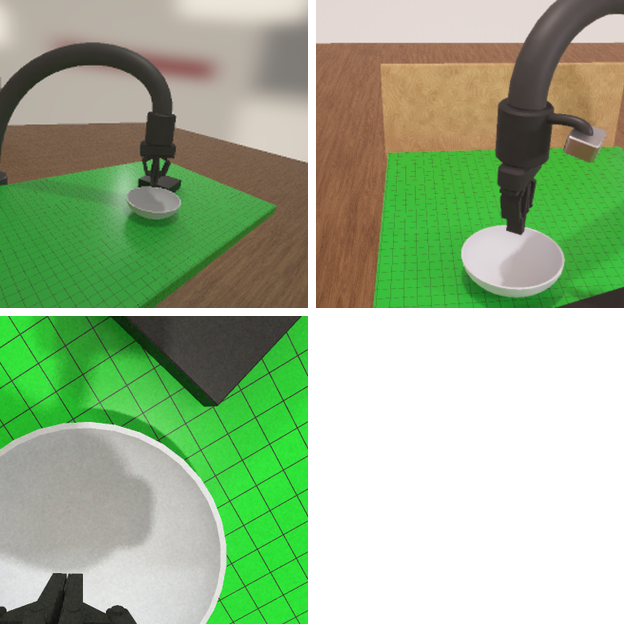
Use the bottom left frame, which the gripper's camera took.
the bowl forward separation from the jaw tips along the gripper's pointing direction: 7 cm.
